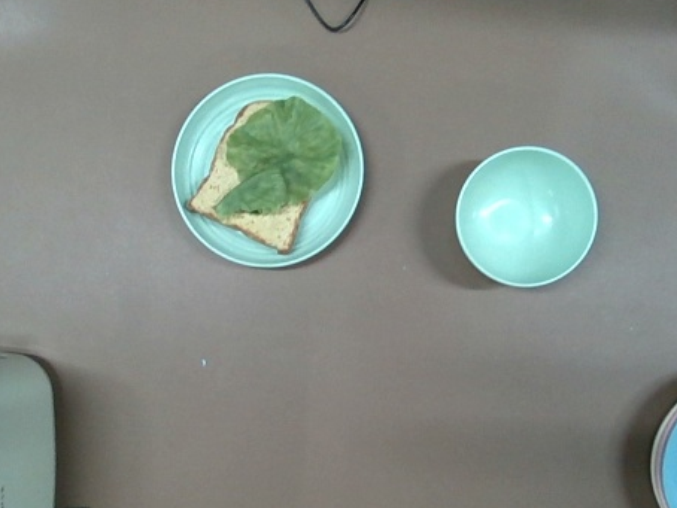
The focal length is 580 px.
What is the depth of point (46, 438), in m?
0.602
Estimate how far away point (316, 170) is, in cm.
58.5
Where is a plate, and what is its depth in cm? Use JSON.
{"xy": [330, 212], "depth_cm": 60.7}
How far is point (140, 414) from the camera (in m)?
0.632
